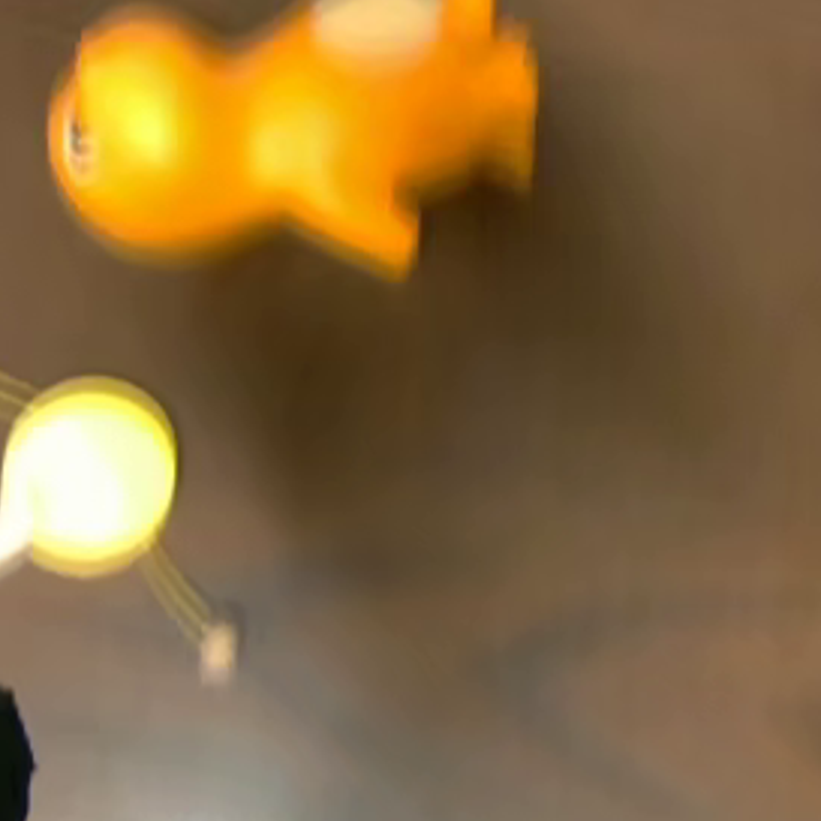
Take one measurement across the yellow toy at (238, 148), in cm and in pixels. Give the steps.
Actual span ~ 13.6 cm
Endpoints: (60, 187), (533, 84)
Span in pixels = sqrt((533 - 60)**2 + (187 - 84)**2) = 484 px
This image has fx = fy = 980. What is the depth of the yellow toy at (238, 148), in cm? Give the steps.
Distance = focal length * actual span / span in pixels = 980 * 13.6 / 484 = 27.5 cm
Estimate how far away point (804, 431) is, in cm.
33.5
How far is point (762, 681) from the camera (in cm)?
31.6
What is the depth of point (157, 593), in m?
0.296
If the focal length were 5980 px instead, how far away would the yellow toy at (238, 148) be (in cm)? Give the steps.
Distance = focal length * actual span / span in pixels = 5980 * 13.6 / 484 = 168.0 cm
